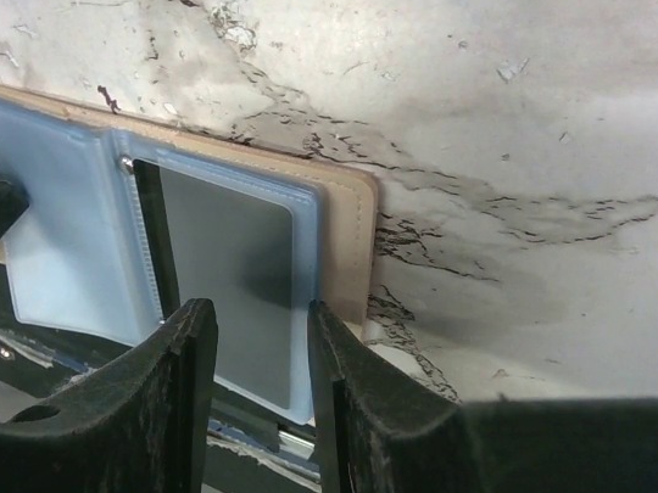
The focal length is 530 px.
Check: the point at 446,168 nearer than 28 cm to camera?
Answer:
Yes.
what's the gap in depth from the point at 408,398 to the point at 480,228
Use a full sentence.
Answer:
The additional distance from the camera to the point at 480,228, beyond the point at 408,398, is 4.3 cm.
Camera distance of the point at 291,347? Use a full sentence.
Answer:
The point at 291,347 has a depth from the camera of 16.4 cm.
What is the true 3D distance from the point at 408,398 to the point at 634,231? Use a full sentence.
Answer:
Going straight from the point at 408,398 to the point at 634,231 covers 6.2 cm.
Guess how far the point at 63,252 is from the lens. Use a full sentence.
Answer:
The distance from the camera to the point at 63,252 is 18.9 cm.
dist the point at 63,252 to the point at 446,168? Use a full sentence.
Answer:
As the crow flies, the point at 63,252 to the point at 446,168 is 14.5 cm.
